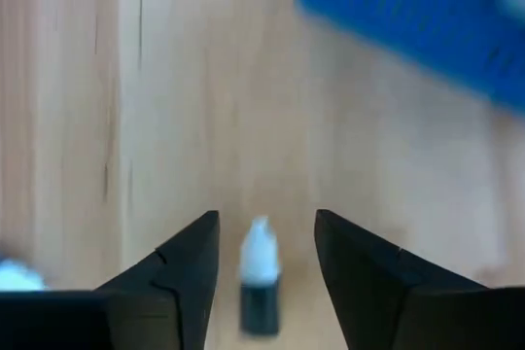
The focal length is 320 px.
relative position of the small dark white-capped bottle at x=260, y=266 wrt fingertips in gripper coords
About 4mm to the left, 27mm down and 14mm forward.
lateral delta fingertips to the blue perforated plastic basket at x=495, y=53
It comes to 110mm to the right.
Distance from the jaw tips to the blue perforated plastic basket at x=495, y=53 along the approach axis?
Still 65mm.
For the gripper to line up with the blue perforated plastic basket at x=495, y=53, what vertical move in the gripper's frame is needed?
I'd say 56mm up.
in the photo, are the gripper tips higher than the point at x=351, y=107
No.
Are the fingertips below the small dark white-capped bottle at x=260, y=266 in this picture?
No.
